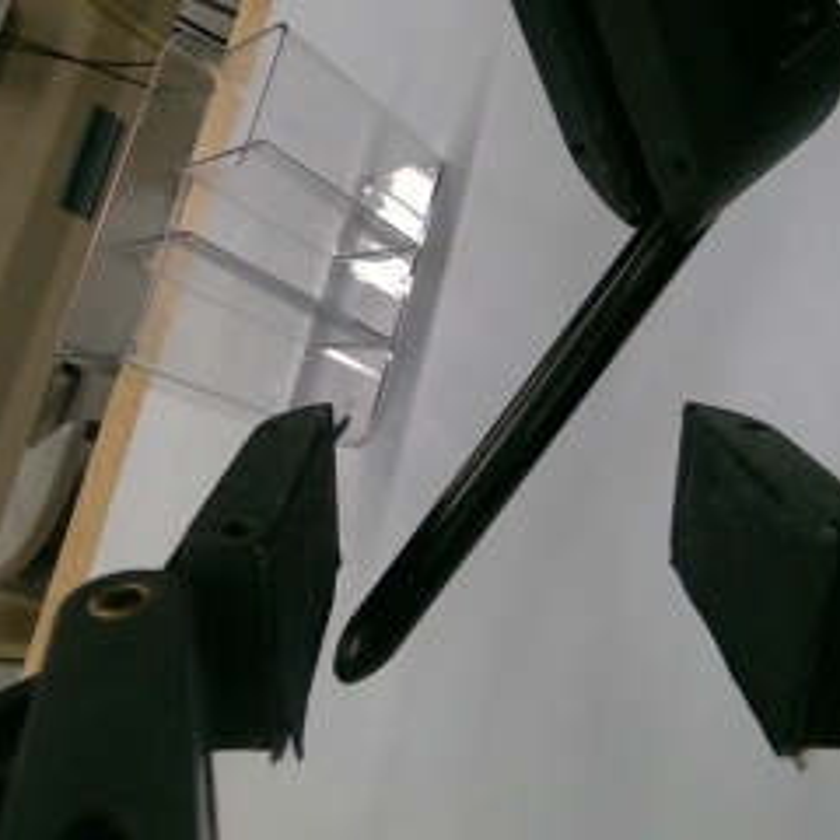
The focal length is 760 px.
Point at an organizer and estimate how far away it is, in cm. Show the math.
Position in the image: (246, 281)
Opposite edges: (213, 394), (317, 53)
Size in the image = sqrt((317 - 213)^2 + (394 - 53)^2) = 357 px
True size ≈ 12.5 cm
Depth = focal length * true size / size in the image = 760 * 12.5 / 357 = 26.6 cm
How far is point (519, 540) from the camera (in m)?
0.235
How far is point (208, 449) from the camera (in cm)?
37.2
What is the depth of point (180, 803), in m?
0.048
